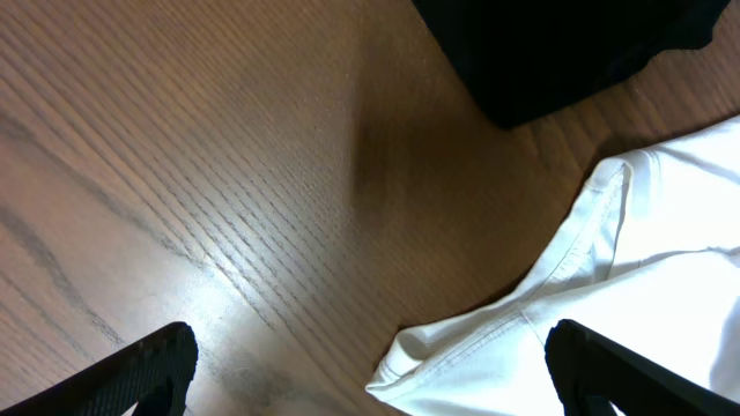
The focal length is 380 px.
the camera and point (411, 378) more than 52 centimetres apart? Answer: no
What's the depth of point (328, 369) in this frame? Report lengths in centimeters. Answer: 22.6 centimetres
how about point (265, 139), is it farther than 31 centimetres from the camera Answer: no
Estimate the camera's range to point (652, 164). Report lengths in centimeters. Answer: 20.7 centimetres
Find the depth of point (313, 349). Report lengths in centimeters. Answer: 22.4 centimetres
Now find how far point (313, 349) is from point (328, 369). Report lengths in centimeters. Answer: 1.6 centimetres
